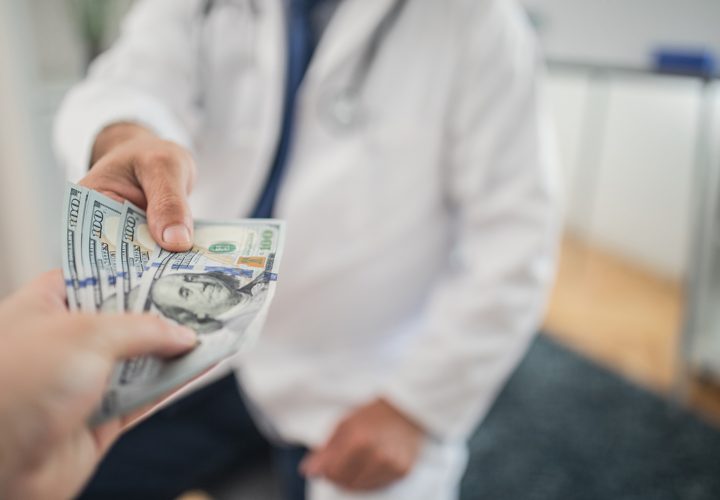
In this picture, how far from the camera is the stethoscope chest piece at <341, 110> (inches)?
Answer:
24.0
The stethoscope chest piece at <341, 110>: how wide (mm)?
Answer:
46
